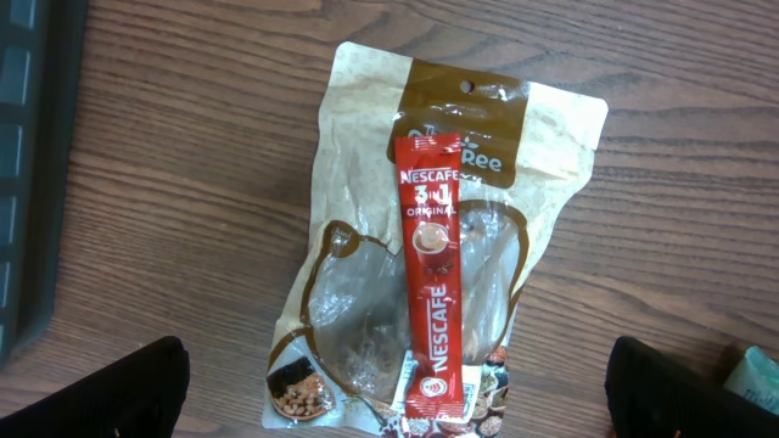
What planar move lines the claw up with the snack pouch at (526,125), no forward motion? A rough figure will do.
7 cm right and 2 cm up.
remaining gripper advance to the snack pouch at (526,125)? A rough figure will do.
15 cm.
